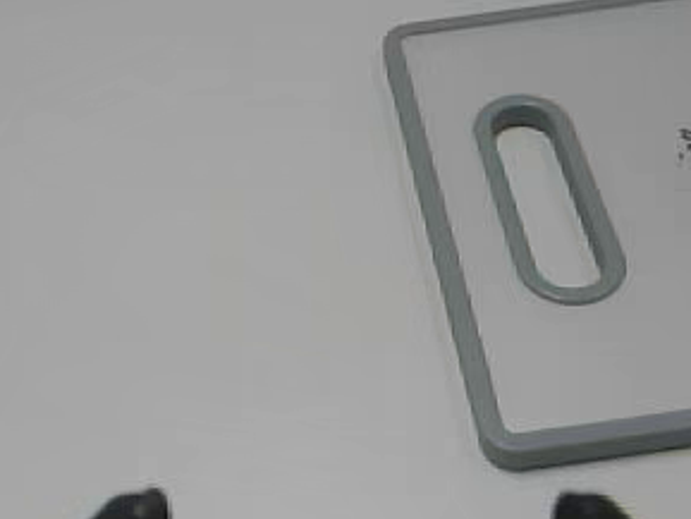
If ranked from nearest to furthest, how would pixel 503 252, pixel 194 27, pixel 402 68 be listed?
pixel 503 252
pixel 402 68
pixel 194 27

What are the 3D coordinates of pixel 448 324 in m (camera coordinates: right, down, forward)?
(0.038, 0.024, 0.428)

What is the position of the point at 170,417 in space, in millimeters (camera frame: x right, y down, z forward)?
(-61, 55, 409)

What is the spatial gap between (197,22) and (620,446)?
11.26 inches

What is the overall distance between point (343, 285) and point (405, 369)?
0.147 ft

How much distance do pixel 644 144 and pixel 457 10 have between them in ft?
0.394

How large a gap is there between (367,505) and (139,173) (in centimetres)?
18.3

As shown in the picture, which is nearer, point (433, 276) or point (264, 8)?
point (433, 276)

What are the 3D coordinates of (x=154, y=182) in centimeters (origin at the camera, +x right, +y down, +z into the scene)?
(-7.9, -3.2, 48.4)

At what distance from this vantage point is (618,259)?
0.435 meters

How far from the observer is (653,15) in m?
0.522

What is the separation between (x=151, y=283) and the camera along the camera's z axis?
17.67 inches

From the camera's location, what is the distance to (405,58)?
51.6 centimetres

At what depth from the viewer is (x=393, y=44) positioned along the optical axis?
0.522 metres

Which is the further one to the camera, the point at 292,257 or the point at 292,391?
the point at 292,257

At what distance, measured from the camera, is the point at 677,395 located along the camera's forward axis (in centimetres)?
39.6

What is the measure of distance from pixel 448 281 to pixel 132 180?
142mm

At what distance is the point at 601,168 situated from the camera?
1.527ft

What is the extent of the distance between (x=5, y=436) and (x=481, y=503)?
16.6 centimetres

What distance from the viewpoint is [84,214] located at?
1.559 feet

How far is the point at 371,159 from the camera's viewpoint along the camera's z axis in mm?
485

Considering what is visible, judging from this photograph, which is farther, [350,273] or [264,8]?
[264,8]

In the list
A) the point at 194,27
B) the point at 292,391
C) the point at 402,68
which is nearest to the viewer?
the point at 292,391
